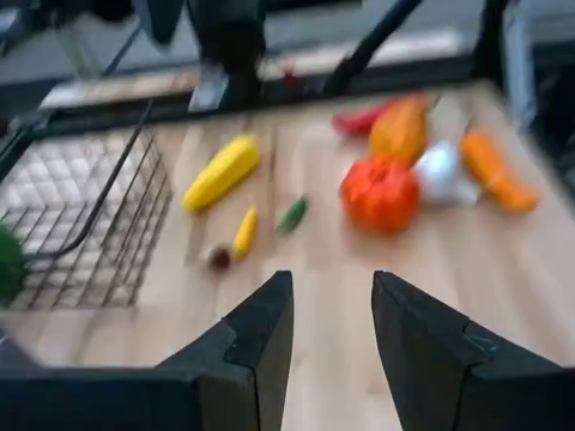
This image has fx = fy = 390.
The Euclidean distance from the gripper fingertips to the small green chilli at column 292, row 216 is 32 centimeters.
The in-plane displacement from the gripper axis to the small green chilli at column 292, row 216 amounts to 2 centimeters left and 9 centimeters down.
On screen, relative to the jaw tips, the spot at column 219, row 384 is lower.
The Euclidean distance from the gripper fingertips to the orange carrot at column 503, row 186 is 34 centimeters.
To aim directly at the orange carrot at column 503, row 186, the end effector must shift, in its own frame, down.
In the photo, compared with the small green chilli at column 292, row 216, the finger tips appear lower.
